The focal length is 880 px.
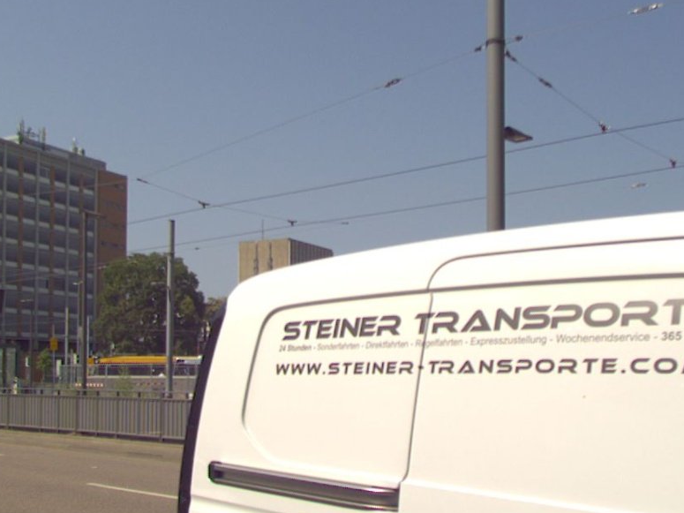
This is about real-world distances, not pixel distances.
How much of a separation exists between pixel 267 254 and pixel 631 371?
119 centimetres

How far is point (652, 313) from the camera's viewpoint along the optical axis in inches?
70.5

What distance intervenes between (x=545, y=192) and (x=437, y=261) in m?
0.35

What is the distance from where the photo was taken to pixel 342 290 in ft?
8.07

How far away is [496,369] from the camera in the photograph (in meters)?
1.97

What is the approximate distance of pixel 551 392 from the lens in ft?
6.39

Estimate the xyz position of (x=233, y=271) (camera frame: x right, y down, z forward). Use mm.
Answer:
(-331, 47, 2676)

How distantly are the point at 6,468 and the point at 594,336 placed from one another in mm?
13490

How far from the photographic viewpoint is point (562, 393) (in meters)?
1.93

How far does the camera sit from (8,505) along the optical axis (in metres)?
9.35

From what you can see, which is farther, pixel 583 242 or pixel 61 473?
pixel 61 473

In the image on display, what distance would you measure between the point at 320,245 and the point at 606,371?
3.16 ft

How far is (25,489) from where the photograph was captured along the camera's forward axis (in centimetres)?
1086

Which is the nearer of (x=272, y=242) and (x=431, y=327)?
(x=431, y=327)

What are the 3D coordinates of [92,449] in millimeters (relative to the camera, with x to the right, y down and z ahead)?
(-4826, 3625, 16590)

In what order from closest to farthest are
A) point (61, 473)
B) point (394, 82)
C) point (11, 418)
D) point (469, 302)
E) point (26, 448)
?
1. point (469, 302)
2. point (394, 82)
3. point (61, 473)
4. point (26, 448)
5. point (11, 418)

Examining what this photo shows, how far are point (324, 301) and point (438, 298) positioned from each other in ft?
1.30

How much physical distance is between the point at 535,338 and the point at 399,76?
75 centimetres

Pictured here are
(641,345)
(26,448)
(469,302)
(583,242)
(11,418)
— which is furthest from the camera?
(11,418)

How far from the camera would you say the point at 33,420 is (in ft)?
62.4

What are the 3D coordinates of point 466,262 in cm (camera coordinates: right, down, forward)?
(30, 2, 218)

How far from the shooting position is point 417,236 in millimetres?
2387

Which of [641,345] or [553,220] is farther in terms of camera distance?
[553,220]
